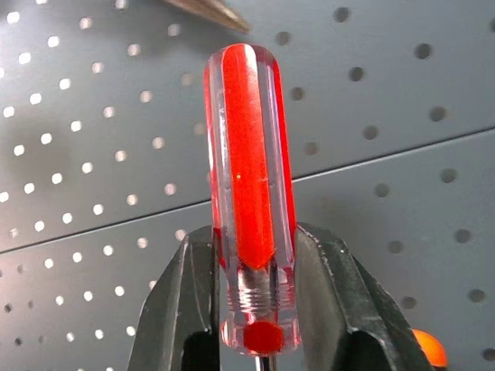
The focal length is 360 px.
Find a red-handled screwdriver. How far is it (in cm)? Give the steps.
Location: (250, 169)
Edge pixels: (214, 225), (294, 219)
Size in pixels = sqrt((294 - 214)^2 + (225 - 219)^2) = 80 px
Actual size ≈ 2.3 cm
Distance = focal length * actual size / size in pixels = 360 * 2.3 / 80 = 10.3 cm
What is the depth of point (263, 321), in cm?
9.6
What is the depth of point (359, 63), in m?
0.157
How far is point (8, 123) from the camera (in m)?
0.216
